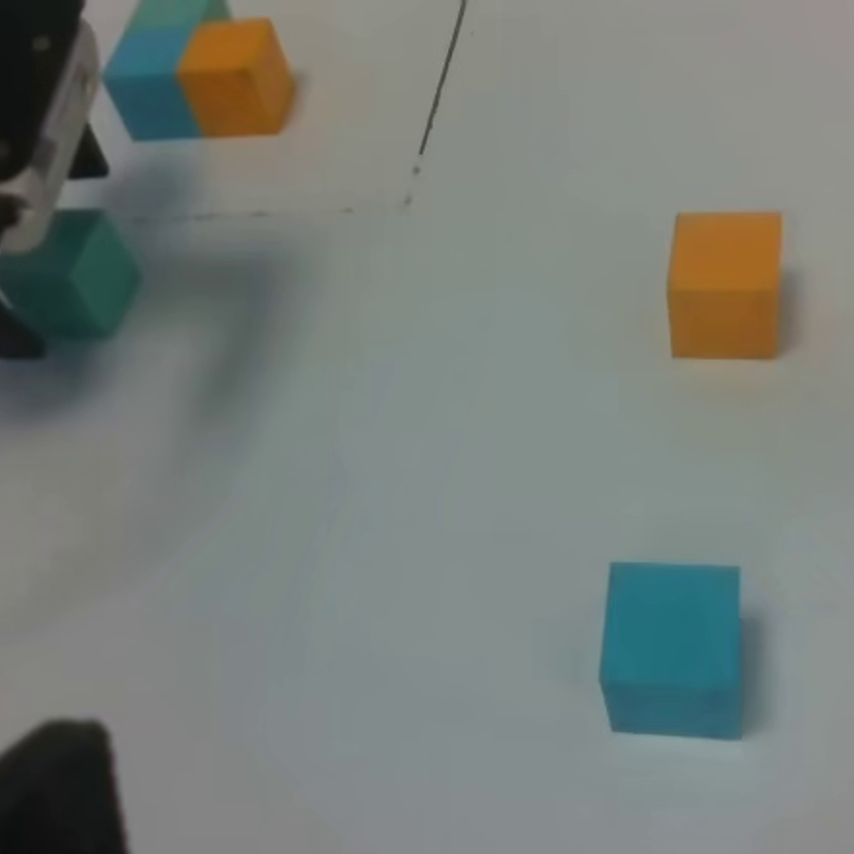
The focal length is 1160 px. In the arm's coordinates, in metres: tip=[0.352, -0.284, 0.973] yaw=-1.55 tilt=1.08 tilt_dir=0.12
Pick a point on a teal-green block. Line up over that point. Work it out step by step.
Teal-green block: at (72, 277)
Spot straight below the gripper: below the picture
Gap right in the picture ~ -0.226 m
Gap up in the picture ~ 0.336 m
Picture right, in the arm's axes = (cos(yaw), sin(yaw)) = (cos(-1.55), sin(-1.55)) = (0.021, -1.000)
Picture up, in the arm's axes = (-sin(yaw), cos(yaw)) = (1.000, 0.021)
Move = gap right * picture right + gap up * picture up = -0.226 * (0.021, -1.000) + 0.336 * (1.000, 0.021) = (0.331, 0.233) m
Goal = tip + move = (0.352, -0.284) + (0.331, 0.233) = (0.683, -0.051) m
Distance to move = sqrt(0.331**2 + 0.233**2) = 0.405 m
Lined up already (within 0.02 m)? 0.405 >= 0.02, so no
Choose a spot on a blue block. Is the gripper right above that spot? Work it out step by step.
Blue block: at (669, 652)
Spot straight below the gripper: below the picture
Gap right in the picture ~ 0.013 m
Gap up in the picture ~ 0.128 m
Picture right, in the arm's axes = (cos(yaw), sin(yaw)) = (cos(-1.55), sin(-1.55)) = (0.021, -1.000)
Picture up, in the arm's axes = (-sin(yaw), cos(yaw)) = (1.000, 0.021)
Move = gap right * picture right + gap up * picture up = 0.013 * (0.021, -1.000) + 0.128 * (1.000, 0.021) = (0.128, -0.010) m
Goal = tip + move = (0.352, -0.284) + (0.128, -0.010) = (0.480, -0.294) m
Distance to move = sqrt(0.128**2 + (-0.010)**2) = 0.128 m
Lined up (within 0.02 m)? 0.128 >= 0.02, so no
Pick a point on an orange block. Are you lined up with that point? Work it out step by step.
Orange block: at (725, 284)
Spot straight below the gripper: below the picture
Gap right in the picture ~ 0.048 m
Gap up in the picture ~ 0.274 m
Picture right, in the arm's axes = (cos(yaw), sin(yaw)) = (cos(-1.55), sin(-1.55)) = (0.021, -1.000)
Picture up, in the arm's axes = (-sin(yaw), cos(yaw)) = (1.000, 0.021)
Move = gap right * picture right + gap up * picture up = 0.048 * (0.021, -1.000) + 0.274 * (1.000, 0.021) = (0.275, -0.042) m
Goal = tip + move = (0.352, -0.284) + (0.275, -0.042) = (0.627, -0.326) m
Distance to move = sqrt(0.275**2 + (-0.042)**2) = 0.278 m
Lined up (within 0.02 m)? 0.278 >= 0.02, so no
